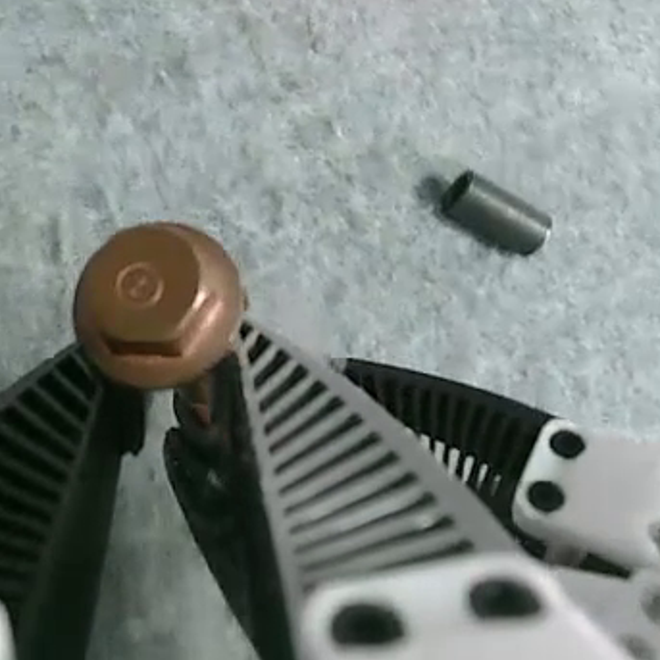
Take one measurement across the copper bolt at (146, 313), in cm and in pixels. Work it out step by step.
True size ≈ 2.2 cm
Opposite edges: (88, 357), (225, 254)
Size in pixels = √((225 - 88)² + (357 - 254)²) = 171 px
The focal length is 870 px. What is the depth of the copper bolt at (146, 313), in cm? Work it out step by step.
Distance from the camera = focal length × true size / size in pixels = 870 × 2.2 / 171 = 11.2 cm
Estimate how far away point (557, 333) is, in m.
0.238
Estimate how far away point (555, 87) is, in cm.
26.2
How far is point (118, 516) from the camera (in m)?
0.193
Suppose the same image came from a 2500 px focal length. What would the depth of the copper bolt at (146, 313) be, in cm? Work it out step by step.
Distance from the camera = focal length × true size / size in pixels = 2500 × 2.2 / 171 = 32.2 cm
